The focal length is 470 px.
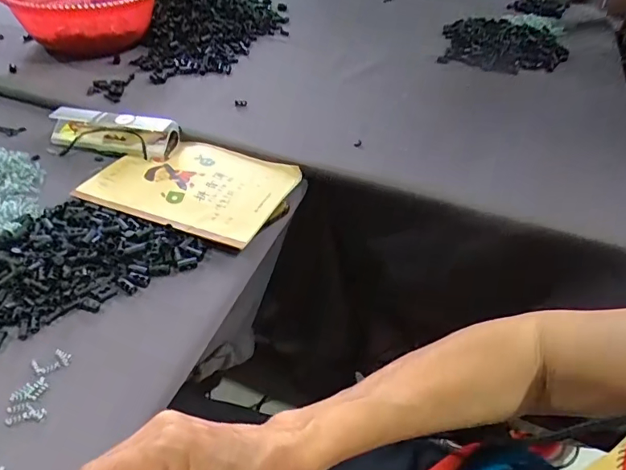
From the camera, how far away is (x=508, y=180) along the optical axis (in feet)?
3.56

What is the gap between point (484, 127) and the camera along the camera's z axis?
95.8 centimetres

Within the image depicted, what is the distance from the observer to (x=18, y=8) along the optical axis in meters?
0.67

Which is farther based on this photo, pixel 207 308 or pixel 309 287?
pixel 309 287

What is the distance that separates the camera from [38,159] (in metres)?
0.57

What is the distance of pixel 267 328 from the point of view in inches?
34.02

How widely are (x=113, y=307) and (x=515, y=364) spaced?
1.072 ft

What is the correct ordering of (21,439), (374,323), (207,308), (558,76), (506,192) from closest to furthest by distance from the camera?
1. (21,439)
2. (207,308)
3. (374,323)
4. (558,76)
5. (506,192)

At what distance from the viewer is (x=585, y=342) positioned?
32.3 cm

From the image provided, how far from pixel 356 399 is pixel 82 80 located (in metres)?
0.62

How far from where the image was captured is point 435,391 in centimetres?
31.5

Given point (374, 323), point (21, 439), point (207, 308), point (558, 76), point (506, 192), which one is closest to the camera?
point (21, 439)

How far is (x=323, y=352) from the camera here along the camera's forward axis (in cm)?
82.7

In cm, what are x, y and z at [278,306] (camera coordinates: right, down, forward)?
(-5.9, 12.4, 81.3)

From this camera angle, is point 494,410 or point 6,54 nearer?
point 494,410

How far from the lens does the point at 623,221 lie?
1.22 meters

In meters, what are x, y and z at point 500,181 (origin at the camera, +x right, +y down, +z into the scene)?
(0.440, -0.125, 1.095)

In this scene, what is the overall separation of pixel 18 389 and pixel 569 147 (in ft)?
3.63

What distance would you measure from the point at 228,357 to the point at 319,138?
0.57 metres

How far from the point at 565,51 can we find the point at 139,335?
2.941 feet

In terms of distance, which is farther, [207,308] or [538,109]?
[538,109]

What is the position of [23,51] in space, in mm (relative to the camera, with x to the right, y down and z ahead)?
(-463, -293, 748)

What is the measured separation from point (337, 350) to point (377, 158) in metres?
0.58
